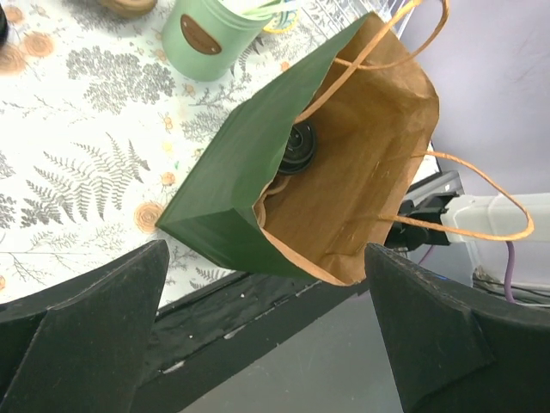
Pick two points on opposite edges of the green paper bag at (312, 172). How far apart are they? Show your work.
Real span ≈ 23.4 cm
Edges: (246, 271), (382, 70)
Span in pixels = √((382 - 246)² + (271 - 70)²) = 243 px
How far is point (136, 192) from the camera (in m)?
0.430
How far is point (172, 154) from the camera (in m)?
0.459
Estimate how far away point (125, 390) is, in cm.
10.8
